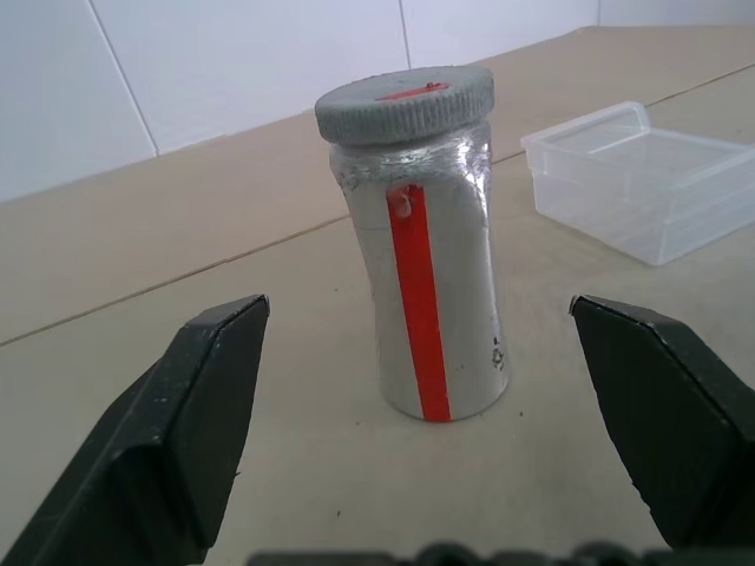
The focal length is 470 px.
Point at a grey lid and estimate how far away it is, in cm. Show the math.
Location: (418, 103)
Opposite edges: (318, 122), (493, 89)
Apparent span = √((493 - 318)² + (122 - 89)²) = 178 px
True span ≈ 4.8 cm
Depth = focal length · true span / apparent span = 470 · 4.8 / 178 = 12.7 cm
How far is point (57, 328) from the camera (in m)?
0.272
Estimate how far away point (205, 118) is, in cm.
63.1
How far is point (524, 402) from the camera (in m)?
0.164
